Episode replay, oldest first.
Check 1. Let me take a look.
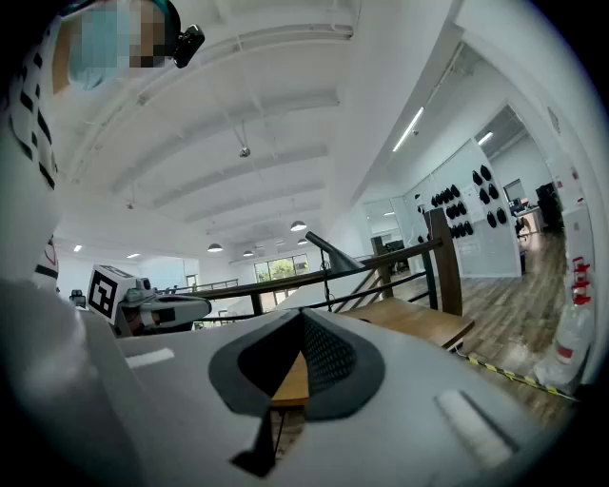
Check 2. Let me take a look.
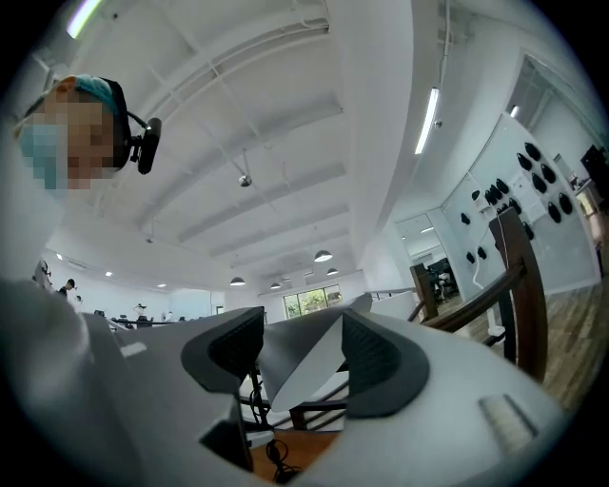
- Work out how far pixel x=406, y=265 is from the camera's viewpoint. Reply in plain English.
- Along the camera's viewing axis, pixel x=406, y=265 is 2.51 m out.
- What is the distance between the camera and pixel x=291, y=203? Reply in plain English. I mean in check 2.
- The estimated depth of pixel x=291, y=203 from the camera is 3.71 m.
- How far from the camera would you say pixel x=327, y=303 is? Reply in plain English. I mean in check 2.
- The distance from the camera to pixel x=327, y=303 comes out to 6.12 m.
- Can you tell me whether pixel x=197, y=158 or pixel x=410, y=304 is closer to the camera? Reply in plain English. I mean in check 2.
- Out of pixel x=197, y=158 and pixel x=410, y=304, closest to the camera is pixel x=410, y=304.
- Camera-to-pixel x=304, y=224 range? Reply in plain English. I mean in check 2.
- The distance between the lens and pixel x=304, y=224 is 4.43 m.
